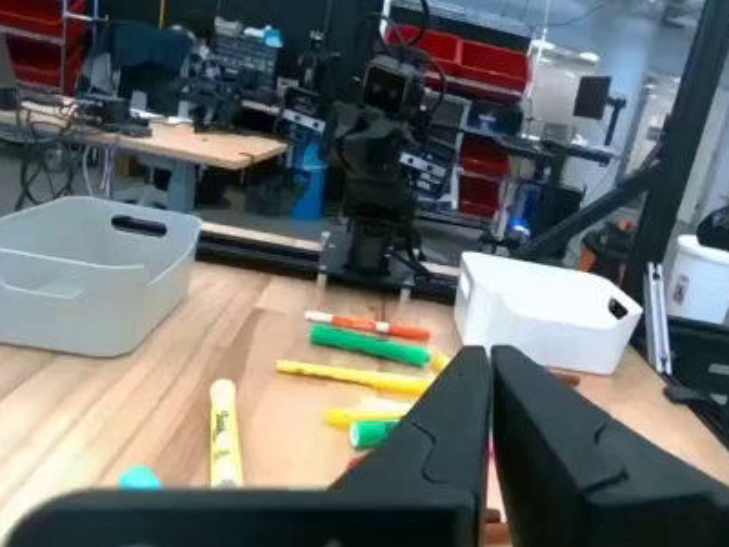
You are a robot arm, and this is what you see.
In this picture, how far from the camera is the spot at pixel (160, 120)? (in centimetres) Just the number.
241.0
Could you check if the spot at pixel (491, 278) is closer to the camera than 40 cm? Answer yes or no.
no
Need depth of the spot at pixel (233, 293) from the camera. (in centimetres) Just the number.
68.7
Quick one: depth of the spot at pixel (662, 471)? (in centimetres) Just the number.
5.8
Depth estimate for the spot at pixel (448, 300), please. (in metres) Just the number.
0.777
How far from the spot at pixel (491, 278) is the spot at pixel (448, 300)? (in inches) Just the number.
2.8
